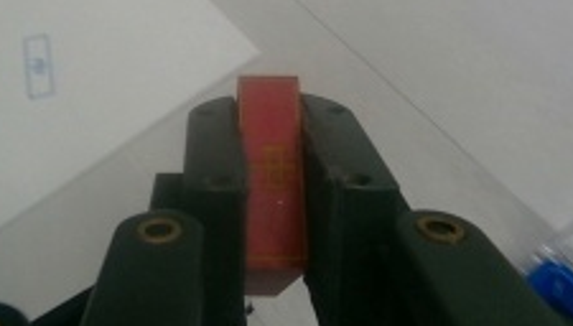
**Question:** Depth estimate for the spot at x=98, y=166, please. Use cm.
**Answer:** 19.3 centimetres

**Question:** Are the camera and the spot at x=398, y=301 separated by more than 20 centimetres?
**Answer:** No

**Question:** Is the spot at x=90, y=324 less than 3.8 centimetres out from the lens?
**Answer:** No

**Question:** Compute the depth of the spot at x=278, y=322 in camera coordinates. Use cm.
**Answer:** 17.6 centimetres

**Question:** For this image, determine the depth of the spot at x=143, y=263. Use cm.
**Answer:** 6.4 centimetres

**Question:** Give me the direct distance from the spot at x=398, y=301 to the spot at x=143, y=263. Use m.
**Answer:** 0.033 metres

